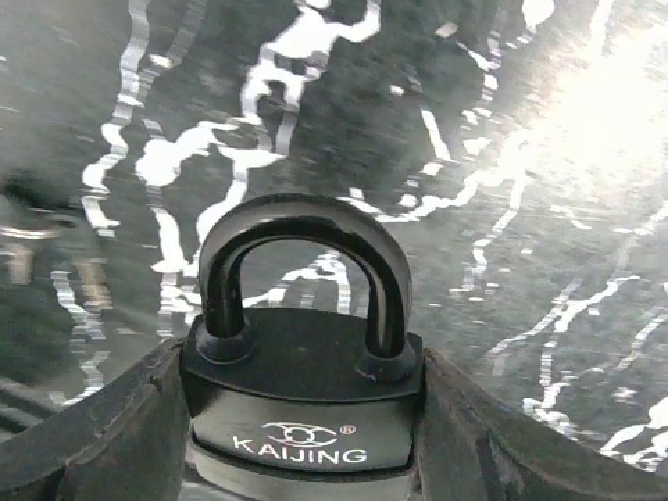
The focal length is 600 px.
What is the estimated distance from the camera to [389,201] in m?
0.207

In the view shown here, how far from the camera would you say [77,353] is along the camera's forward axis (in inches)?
11.75

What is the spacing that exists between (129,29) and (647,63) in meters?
0.150

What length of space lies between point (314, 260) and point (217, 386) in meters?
0.110

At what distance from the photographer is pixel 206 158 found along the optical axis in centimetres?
21.1

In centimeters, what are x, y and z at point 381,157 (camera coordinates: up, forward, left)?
(3.0, 19.8, -1.5)

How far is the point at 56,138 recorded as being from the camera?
21.9 cm

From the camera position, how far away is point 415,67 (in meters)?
0.178

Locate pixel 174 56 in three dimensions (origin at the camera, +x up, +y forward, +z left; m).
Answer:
(0.061, 0.190, 0.050)

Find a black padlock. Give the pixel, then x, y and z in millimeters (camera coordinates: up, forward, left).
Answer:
(303,414), at (-34, 123, 6)

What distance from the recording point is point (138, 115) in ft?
0.677

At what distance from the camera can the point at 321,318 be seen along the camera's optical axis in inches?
5.57

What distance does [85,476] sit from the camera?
0.073 meters

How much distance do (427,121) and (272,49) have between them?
51 mm

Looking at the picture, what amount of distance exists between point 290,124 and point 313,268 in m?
0.060

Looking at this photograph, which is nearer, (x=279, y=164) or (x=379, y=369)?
(x=379, y=369)

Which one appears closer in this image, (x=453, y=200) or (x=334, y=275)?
(x=453, y=200)
